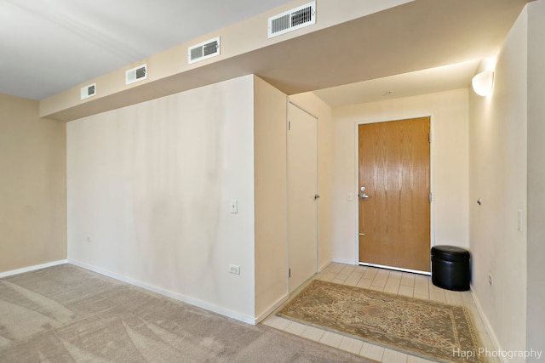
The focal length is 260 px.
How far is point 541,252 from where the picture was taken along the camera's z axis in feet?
4.64

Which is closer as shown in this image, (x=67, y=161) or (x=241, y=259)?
(x=241, y=259)

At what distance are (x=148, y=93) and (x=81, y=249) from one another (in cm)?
287

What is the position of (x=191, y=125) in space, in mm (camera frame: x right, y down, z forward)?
(-881, -609, 2803)

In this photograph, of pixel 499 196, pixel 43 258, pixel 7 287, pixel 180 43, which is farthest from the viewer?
pixel 43 258

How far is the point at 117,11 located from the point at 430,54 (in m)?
2.40

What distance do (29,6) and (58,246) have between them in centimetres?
375

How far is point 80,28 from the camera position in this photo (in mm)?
2119

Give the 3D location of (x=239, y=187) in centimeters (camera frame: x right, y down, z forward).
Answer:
(-31, 6, 247)

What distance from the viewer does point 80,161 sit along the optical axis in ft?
13.4

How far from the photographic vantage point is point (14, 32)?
218 centimetres

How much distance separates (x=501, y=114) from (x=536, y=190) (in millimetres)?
741

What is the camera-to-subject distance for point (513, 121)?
5.36 ft

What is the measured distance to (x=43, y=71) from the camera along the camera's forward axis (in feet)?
9.58

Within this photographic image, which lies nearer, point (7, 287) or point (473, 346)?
point (473, 346)

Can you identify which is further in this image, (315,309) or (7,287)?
(7,287)

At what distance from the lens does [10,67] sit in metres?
2.82

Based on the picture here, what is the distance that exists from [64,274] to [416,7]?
5033 millimetres

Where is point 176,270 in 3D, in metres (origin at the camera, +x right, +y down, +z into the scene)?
(-1.08, 1.01, 2.91)

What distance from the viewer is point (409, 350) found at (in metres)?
1.97

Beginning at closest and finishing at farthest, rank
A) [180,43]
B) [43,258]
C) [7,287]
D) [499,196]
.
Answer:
[499,196] < [180,43] < [7,287] < [43,258]

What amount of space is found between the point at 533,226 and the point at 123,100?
3922 mm

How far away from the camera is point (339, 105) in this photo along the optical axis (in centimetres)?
416
